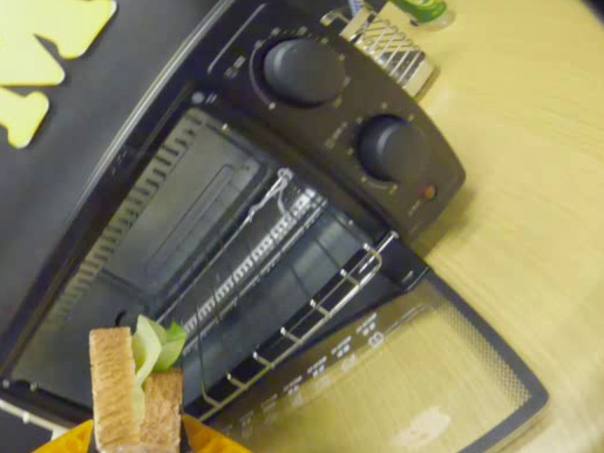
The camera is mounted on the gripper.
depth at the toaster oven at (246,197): 39.8 cm
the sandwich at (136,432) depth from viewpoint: 9.3 cm
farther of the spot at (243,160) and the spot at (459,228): the spot at (243,160)
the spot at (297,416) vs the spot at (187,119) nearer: the spot at (187,119)
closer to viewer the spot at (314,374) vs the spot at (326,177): the spot at (326,177)
